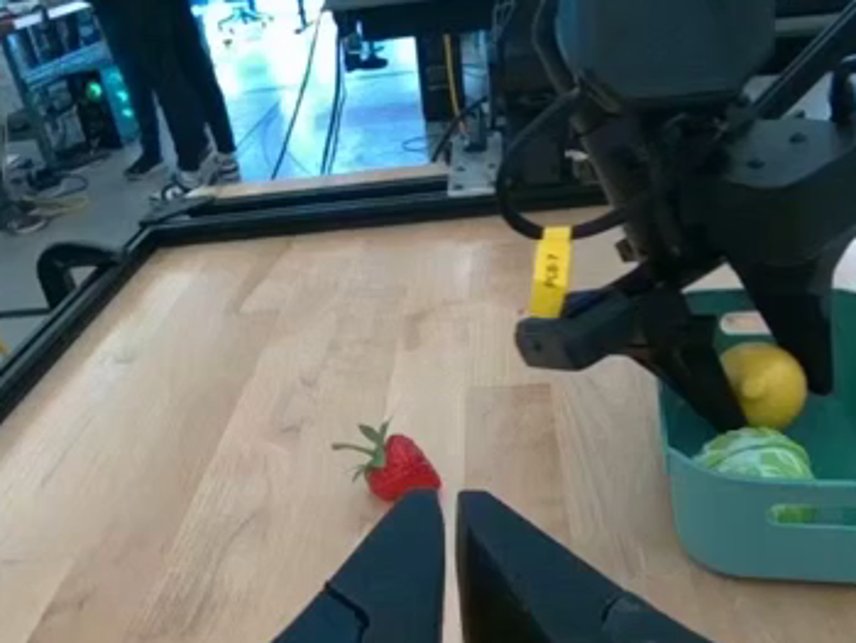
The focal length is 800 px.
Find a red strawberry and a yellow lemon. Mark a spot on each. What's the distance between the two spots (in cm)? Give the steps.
Red strawberry: pixel (392, 468), depth ≈ 37.2 cm
Yellow lemon: pixel (761, 370), depth ≈ 35.1 cm
Gap in the image plane ≈ 17.0 cm
Depth gap = 37.2 - 35.1 = 2.1 cm
Distance = sqrt(gap in the image plane^2 + depth gap^2) = sqrt(17.0^2 + 2.1^2) = 17.1 cm
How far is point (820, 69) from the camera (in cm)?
61.3
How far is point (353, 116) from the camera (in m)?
3.697
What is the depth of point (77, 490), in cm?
43.3
